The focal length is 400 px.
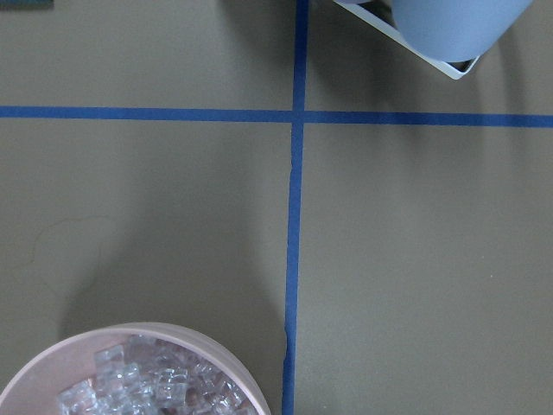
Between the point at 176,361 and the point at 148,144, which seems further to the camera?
the point at 148,144

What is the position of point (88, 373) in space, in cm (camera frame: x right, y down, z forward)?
(-15.0, 13.3, 31.7)

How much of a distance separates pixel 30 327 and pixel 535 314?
1.436 feet

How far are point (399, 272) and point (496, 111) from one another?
15.5 centimetres

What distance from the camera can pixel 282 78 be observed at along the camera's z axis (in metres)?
0.338

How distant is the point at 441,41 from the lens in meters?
0.254

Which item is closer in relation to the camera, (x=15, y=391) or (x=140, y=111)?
(x=15, y=391)

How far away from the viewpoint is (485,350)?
0.334m

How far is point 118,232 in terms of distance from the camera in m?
0.351

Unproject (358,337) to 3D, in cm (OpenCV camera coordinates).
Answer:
(6.9, 11.2, 34.1)

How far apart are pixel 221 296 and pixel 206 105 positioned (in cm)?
16.5

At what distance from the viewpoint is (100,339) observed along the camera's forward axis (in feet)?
0.997

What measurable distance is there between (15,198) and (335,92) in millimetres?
297

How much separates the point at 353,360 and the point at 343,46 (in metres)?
0.266

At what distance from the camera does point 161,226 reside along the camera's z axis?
348 mm

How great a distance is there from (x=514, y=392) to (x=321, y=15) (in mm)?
355

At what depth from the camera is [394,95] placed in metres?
0.333

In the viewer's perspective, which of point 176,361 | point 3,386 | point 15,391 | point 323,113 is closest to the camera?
point 15,391

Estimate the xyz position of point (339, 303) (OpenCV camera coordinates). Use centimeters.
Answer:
(5.2, 8.3, 34.1)

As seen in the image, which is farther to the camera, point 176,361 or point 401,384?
point 401,384

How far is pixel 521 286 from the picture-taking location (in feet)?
1.086

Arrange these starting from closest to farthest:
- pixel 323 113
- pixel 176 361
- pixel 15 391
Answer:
pixel 15 391 → pixel 176 361 → pixel 323 113

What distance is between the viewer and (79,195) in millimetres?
352
